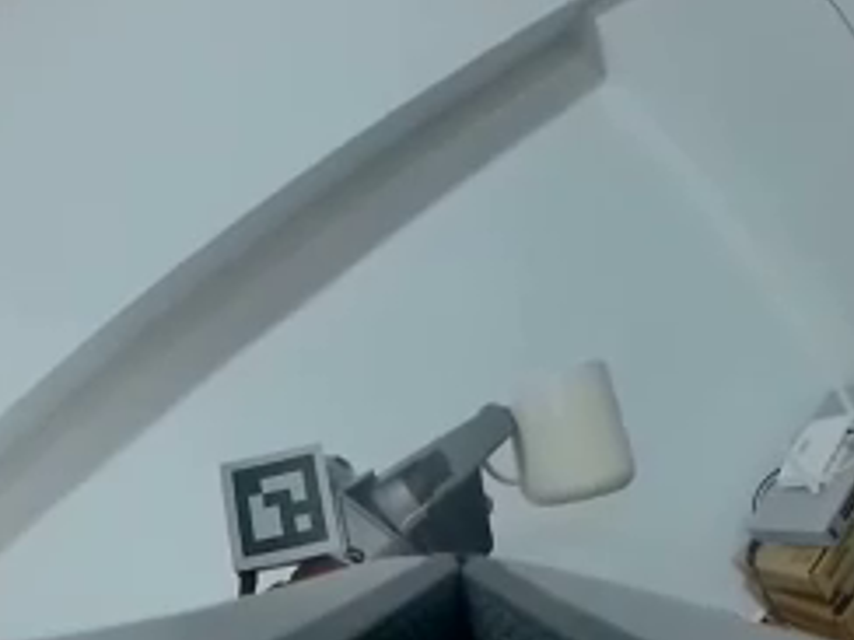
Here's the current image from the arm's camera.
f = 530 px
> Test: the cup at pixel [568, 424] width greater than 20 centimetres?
no
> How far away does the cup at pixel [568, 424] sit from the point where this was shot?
about 0.349 metres
